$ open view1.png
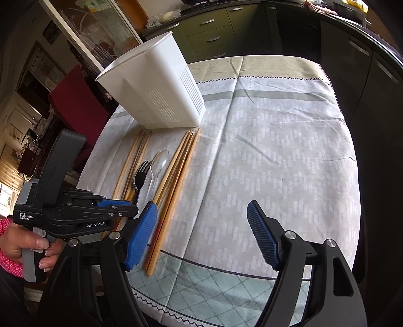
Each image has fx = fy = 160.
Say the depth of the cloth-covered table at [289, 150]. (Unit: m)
Around 0.186 m.

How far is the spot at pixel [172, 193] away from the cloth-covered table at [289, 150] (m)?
Around 0.176 m.

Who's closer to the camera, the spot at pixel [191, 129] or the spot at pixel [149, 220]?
The spot at pixel [149, 220].

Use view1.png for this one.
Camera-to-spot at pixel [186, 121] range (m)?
Around 0.251 m.

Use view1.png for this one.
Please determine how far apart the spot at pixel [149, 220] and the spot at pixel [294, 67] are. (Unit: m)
Around 0.400 m.

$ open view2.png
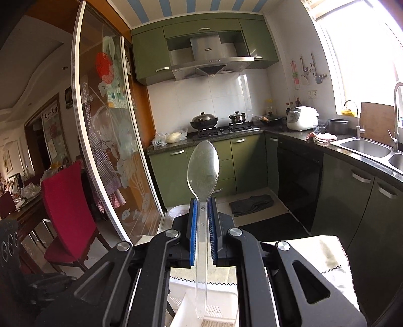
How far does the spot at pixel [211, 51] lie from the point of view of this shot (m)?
Around 1.480 m.

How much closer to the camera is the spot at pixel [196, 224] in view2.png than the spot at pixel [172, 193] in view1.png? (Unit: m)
0.125 m.

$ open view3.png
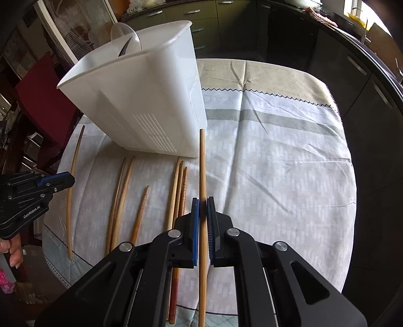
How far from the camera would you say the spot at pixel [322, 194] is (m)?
Around 0.162 m.

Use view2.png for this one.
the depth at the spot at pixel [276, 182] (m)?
Around 1.501 m.

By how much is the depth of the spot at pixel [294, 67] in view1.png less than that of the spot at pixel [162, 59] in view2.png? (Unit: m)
1.176 m.

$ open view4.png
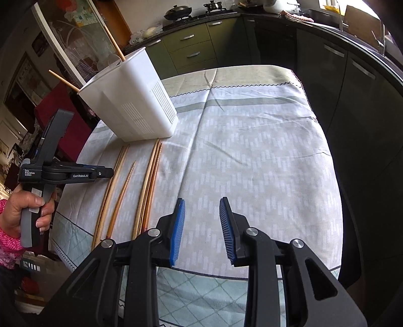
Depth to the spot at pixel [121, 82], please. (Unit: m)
Around 0.170 m.

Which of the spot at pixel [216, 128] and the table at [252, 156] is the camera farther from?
The spot at pixel [216, 128].

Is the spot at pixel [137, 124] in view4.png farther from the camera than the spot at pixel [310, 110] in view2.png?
No.

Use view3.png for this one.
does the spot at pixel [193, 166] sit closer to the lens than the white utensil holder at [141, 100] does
No.

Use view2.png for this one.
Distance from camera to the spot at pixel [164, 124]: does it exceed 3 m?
No.

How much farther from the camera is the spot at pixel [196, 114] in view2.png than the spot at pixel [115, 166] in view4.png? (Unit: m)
1.731 m.

